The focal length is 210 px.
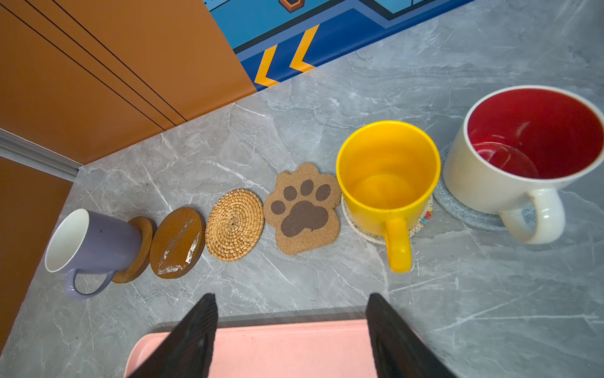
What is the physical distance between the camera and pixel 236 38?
38.8 centimetres

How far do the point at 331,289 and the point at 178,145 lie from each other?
0.426 metres

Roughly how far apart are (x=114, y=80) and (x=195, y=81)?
15.8 centimetres

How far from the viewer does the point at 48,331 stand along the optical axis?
393 millimetres

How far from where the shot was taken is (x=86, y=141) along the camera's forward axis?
567 millimetres

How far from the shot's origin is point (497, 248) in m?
0.212

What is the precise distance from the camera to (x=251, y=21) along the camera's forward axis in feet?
1.209

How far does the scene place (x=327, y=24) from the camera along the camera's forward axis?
0.381 meters

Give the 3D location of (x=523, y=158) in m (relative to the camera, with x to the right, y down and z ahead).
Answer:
(0.234, -0.023, 0.216)

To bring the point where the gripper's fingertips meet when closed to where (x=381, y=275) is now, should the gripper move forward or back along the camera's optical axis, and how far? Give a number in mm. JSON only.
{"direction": "forward", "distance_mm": 144}

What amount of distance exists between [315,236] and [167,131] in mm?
448

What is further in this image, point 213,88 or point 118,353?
point 213,88

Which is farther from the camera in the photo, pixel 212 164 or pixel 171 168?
pixel 171 168

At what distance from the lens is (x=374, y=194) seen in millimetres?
256

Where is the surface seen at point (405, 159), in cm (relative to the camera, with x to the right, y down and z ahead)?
(11.3, -2.2, 21.6)

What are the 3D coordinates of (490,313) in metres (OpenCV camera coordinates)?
(0.181, 0.113, 0.195)

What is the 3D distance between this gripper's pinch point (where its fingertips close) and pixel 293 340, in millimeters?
188

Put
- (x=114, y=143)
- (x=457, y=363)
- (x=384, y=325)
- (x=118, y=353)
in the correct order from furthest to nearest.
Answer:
1. (x=114, y=143)
2. (x=118, y=353)
3. (x=457, y=363)
4. (x=384, y=325)

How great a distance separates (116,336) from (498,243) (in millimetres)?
527

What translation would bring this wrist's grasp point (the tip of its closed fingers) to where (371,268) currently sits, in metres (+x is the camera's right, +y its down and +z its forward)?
(0.089, 0.042, 0.150)

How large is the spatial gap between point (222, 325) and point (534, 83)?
0.487 m

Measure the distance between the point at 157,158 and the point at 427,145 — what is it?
20.63 inches

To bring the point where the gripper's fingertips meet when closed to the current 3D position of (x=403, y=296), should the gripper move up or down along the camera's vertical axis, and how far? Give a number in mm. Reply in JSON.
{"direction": "down", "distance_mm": 62}

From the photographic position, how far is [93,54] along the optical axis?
38.7cm

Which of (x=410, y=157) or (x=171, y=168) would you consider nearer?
(x=410, y=157)

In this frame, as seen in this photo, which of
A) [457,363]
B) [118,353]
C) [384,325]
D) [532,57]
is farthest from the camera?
[118,353]

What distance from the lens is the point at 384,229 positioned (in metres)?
0.192
